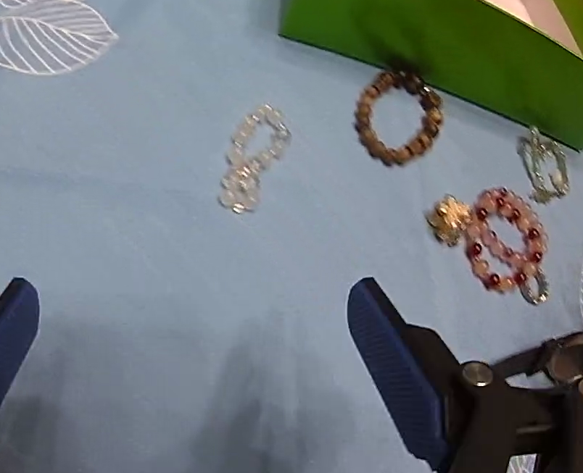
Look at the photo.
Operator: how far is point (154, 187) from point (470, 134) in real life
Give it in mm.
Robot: 201 millimeters
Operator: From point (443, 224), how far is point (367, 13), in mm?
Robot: 121 millimeters
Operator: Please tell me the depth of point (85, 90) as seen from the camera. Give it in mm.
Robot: 187 millimeters
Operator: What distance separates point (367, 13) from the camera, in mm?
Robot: 223 millimeters
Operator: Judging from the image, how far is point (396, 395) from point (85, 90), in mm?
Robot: 185 millimeters
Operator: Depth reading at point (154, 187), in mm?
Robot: 183 millimeters
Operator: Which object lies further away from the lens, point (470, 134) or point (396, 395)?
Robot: point (470, 134)
